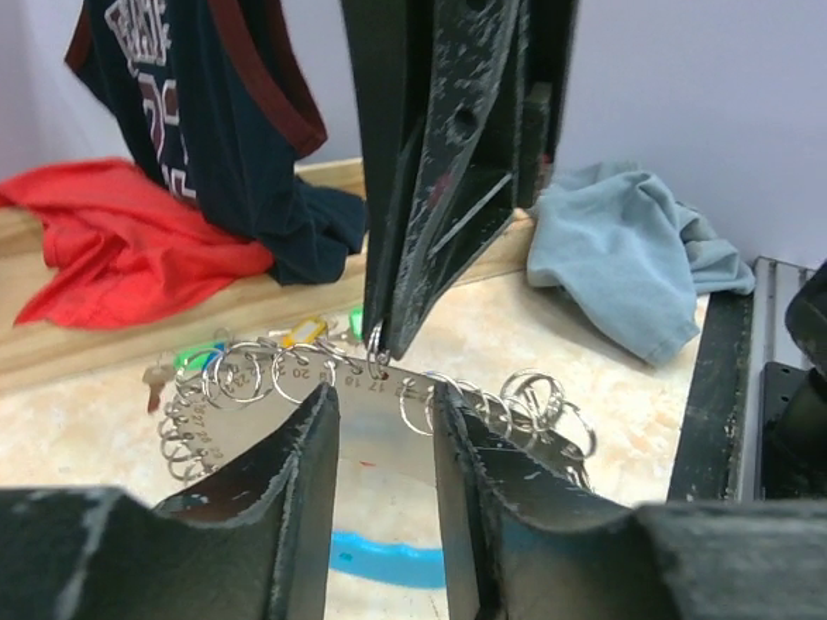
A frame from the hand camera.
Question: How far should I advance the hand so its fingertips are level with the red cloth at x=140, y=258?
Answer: 23.5 cm

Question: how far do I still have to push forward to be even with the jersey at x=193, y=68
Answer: 27.0 cm

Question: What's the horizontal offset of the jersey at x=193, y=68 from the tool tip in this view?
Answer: left 12.6 cm

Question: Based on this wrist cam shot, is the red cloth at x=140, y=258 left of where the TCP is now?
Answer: yes

